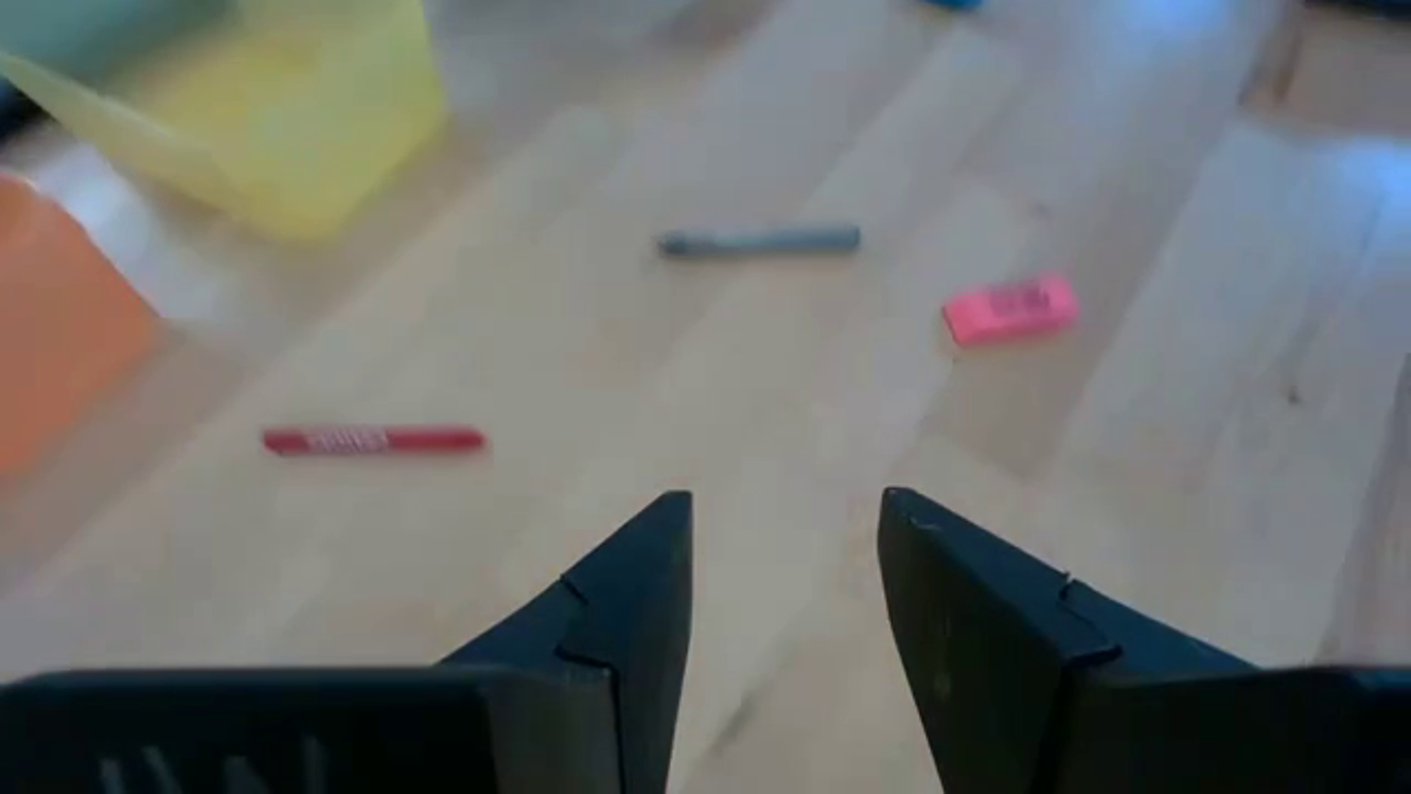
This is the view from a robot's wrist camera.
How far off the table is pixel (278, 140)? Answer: 51 mm
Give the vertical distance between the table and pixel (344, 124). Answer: 36 mm
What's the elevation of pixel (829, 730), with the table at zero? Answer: 0 mm
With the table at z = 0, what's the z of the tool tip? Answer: 140 mm
